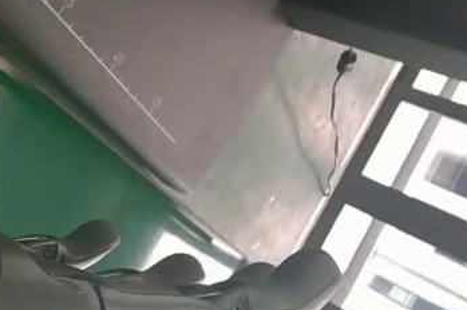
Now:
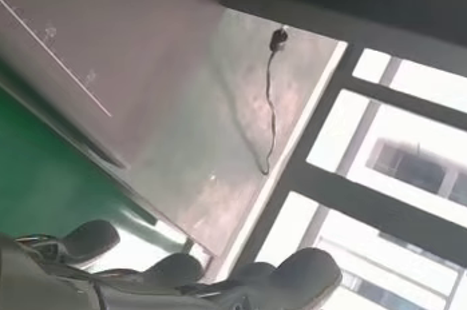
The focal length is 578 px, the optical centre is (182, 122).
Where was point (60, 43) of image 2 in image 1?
[126, 69]
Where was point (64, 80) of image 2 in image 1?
[129, 107]
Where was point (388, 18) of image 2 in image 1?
out of view
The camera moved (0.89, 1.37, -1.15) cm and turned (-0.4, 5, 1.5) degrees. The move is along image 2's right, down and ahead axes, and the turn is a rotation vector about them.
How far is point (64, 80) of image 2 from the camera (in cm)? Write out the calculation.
In image 1: (129, 107)
Lens distortion: small
With the camera's turn undone = (129, 107) rotated by (0.4, -5, -1.5) degrees = (77, 105)
Disparity in y = 105 - 80 = 25 px
Pixels from centre = 105 - 122 = -17 px
Depth = (focal length * move down - pixels from centre * move ahead) / disparity = (578 * 1.37 - (-17) * (-1.15)) / 25 = (791.86 - 19.55) / 25 = 772.31 / 25 = 30.9 cm
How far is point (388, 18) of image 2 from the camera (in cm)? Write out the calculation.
In image 1: out of view, so can't triangulate
Estimated depth: about 34.3 cm
